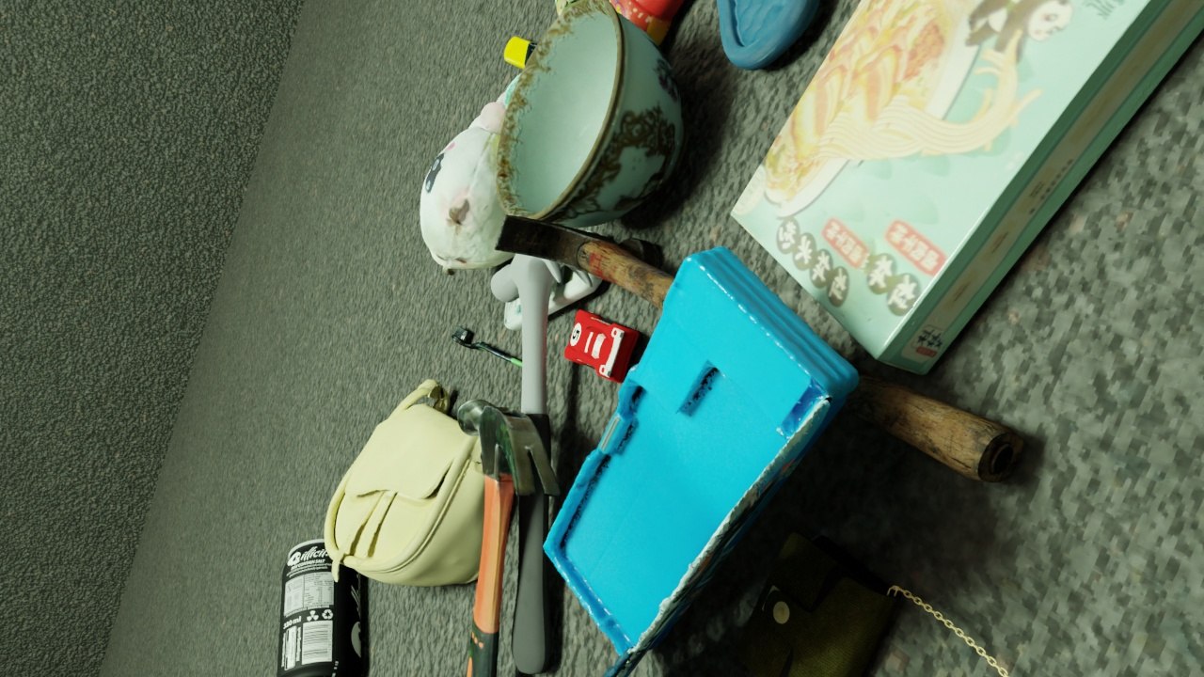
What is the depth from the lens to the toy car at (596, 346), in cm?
62.1
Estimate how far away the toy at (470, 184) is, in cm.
78.7
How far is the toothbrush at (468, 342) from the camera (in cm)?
78.4
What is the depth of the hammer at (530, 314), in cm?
62.7
